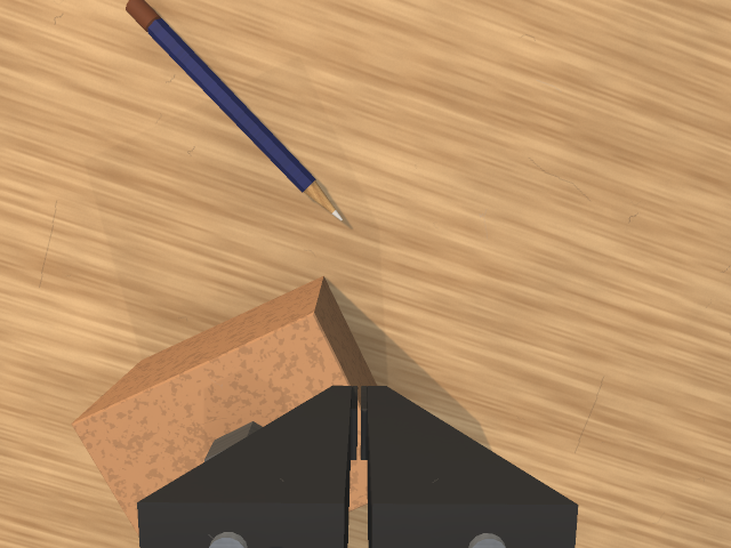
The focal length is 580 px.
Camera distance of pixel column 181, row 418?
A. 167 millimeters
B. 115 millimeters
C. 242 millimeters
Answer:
C.
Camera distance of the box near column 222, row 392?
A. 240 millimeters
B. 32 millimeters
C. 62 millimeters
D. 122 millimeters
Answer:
A.
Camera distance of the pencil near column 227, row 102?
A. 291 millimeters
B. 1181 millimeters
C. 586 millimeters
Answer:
A.
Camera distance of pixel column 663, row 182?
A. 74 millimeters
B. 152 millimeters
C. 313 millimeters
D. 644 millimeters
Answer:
C.
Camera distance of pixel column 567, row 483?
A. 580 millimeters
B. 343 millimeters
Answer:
B.
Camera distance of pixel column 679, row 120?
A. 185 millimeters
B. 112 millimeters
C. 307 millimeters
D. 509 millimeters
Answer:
C.
